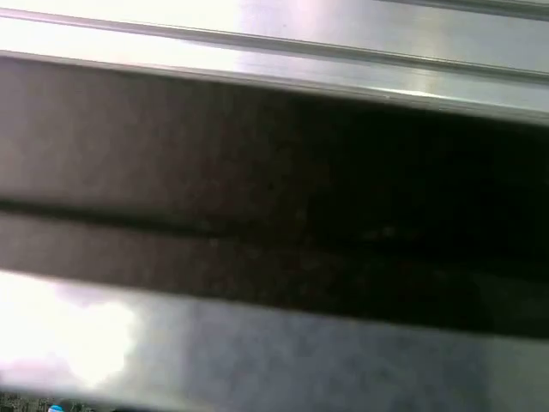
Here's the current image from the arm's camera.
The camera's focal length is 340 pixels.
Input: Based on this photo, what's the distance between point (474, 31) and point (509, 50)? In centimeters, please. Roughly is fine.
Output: 2
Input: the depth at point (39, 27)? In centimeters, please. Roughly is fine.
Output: 20
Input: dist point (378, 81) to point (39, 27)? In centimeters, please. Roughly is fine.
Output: 20
